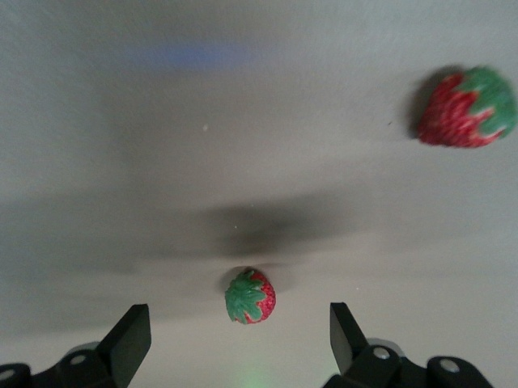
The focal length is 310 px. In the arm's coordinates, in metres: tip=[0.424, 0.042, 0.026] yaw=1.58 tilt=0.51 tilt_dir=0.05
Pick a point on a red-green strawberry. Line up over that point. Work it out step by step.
Red-green strawberry: pixel (470, 112)
Where the gripper would land: (241, 257)
Error right in the image ≈ 0.091 m
Error up in the image ≈ 0.101 m
Image right, in the arm's axes = (cos(yaw), sin(yaw)) = (cos(1.58), sin(1.58)) = (-0.009, 1.000)
Image up, in the arm's axes = (-sin(yaw), cos(yaw)) = (-1.000, -0.009)
Move = error right × image right + error up × image up = 0.091 × (-0.009, 1.000) + 0.101 × (-1.000, -0.009) = (-0.102, 0.090) m
New position = tip + move = (0.424, 0.042) + (-0.102, 0.090) = (0.322, 0.132) m
Length of the move = √((-0.102)² + 0.090²) = 0.136 m
Lined up already (within 0.02 m)? 0.136 ≥ 0.02, so no
